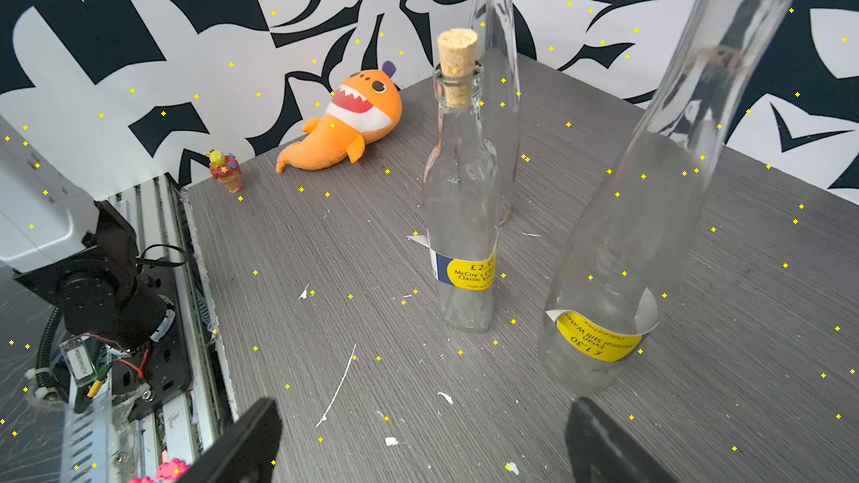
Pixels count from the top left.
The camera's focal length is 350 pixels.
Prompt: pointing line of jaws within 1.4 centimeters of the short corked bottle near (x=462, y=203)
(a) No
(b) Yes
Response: a

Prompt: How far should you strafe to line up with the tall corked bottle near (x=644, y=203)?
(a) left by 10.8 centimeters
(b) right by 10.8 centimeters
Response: b

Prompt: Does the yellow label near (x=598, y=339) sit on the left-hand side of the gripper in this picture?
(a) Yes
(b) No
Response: b

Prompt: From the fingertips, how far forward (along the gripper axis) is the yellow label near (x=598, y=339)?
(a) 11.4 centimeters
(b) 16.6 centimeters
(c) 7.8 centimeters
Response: a

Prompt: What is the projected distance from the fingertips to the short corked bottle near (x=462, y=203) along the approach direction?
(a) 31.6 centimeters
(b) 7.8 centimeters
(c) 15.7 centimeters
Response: c

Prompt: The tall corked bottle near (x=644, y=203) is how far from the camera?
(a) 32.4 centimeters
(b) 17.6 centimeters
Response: b

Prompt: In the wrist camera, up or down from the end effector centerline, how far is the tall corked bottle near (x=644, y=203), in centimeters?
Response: up by 1.4 centimeters

